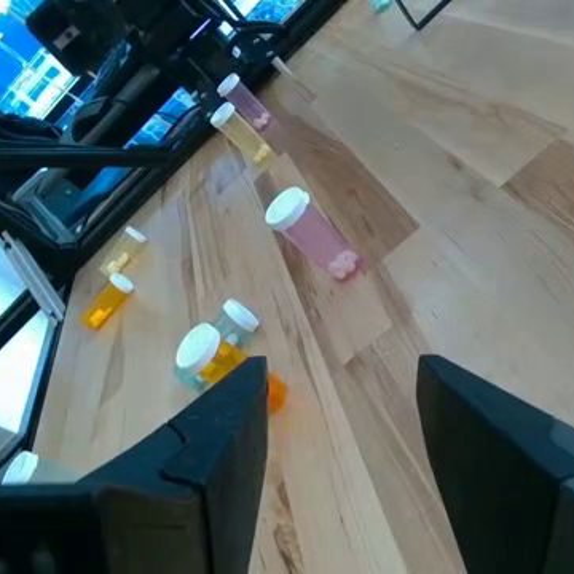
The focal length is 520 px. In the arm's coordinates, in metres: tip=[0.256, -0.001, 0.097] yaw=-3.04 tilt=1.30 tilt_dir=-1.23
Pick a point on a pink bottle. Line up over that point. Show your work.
Pink bottle: at (294, 217)
Where the gripper would land: (557, 544)
Gap right in the picture ≈ -0.059 m
Gap up in the picture ≈ 0.170 m
Picture right, in the arm's axes = (cos(yaw), sin(yaw)) = (cos(-3.04), sin(-3.04)) = (-0.995, -0.101)
Picture up, in the arm's axes = (-sin(yaw), cos(yaw)) = (0.101, -0.995)
Move = gap right × picture right + gap up × picture up = -0.059 × (-0.995, -0.101) + 0.170 × (0.101, -0.995) = (0.076, -0.163) m
Goal = tip + move = (0.256, -0.001) + (0.076, -0.163) = (0.332, -0.164) m
Length of the move = √(0.076² + (-0.163)²) = 0.180 m
Lined up already (within 0.02 m)? 0.180 ≥ 0.02, so no
